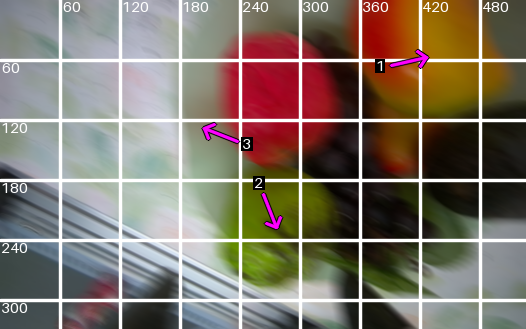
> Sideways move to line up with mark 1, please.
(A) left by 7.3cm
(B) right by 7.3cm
B
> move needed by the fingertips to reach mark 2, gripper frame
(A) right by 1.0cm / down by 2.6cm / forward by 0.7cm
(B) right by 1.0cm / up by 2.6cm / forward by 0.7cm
B
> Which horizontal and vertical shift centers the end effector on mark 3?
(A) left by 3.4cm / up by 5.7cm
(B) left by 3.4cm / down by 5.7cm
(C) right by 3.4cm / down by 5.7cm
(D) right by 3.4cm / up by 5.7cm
A
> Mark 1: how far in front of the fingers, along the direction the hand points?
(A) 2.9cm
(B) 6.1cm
A
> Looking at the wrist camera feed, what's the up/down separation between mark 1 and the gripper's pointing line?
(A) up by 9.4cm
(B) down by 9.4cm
A
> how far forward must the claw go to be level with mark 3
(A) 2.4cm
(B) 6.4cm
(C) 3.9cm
B
